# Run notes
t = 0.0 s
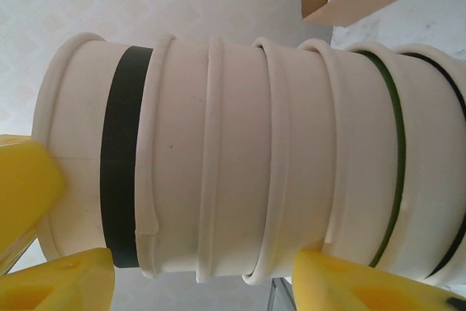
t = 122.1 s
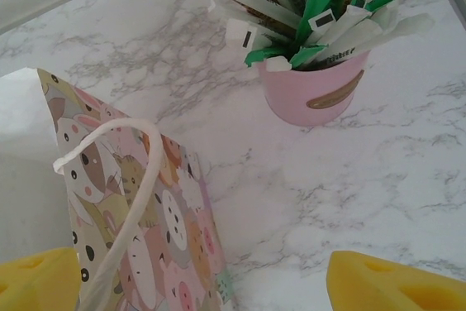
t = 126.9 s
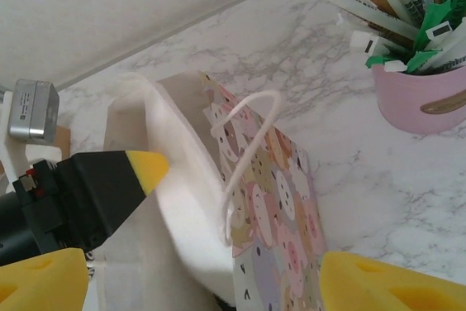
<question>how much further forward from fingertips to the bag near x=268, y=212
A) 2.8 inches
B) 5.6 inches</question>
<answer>B</answer>
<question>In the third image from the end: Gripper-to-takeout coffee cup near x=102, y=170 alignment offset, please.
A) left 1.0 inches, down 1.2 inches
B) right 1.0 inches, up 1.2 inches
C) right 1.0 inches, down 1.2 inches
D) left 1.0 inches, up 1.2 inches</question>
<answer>D</answer>
